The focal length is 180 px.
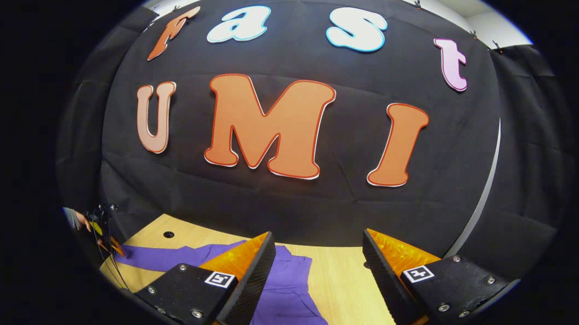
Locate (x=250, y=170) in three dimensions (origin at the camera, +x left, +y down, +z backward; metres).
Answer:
(0.116, 0.026, -0.507)

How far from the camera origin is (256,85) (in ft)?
1.349

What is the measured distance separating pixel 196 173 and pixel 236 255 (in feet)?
1.684

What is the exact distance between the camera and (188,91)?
43.2 cm

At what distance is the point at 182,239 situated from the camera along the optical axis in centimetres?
56.6

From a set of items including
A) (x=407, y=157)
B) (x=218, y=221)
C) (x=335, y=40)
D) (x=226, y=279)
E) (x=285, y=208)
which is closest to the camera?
(x=226, y=279)

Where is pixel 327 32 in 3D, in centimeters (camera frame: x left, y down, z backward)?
(-8.9, -41.7, -35.2)

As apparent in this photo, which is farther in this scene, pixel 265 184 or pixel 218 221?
pixel 218 221

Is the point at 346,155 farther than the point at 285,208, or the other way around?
the point at 285,208

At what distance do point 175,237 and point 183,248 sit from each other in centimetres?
9.9

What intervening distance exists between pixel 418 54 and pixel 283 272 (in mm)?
932

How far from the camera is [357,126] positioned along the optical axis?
433mm

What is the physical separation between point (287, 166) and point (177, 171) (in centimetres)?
41.0

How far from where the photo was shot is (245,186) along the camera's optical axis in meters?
0.536

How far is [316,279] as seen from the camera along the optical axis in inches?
18.10

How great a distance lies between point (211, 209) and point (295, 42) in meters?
0.692

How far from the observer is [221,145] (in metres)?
0.478

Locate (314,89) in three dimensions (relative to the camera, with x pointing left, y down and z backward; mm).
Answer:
(-58, -210, -404)

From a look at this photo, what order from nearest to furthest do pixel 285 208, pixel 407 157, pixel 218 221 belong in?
pixel 407 157 → pixel 285 208 → pixel 218 221

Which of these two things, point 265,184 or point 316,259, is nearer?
point 265,184

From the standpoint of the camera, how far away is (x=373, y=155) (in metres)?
0.462

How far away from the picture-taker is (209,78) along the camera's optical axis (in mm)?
416

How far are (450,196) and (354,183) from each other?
1.562ft
